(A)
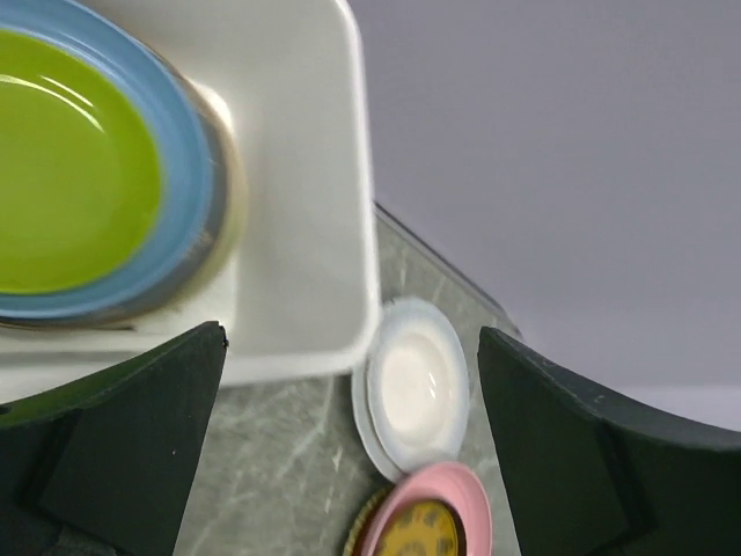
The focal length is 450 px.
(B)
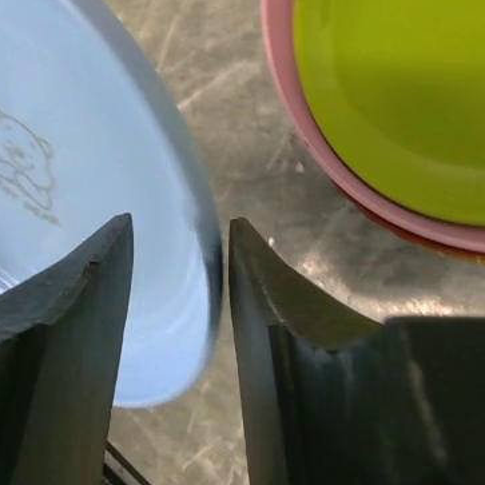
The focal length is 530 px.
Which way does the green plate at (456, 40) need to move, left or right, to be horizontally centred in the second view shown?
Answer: left
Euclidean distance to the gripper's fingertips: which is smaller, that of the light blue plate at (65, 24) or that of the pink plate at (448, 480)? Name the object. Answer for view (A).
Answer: light blue plate
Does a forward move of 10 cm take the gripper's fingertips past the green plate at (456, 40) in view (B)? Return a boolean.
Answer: True
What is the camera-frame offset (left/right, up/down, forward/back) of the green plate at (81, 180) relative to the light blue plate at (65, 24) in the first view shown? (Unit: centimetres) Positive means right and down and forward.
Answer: [0.7, 9.6, 0.4]
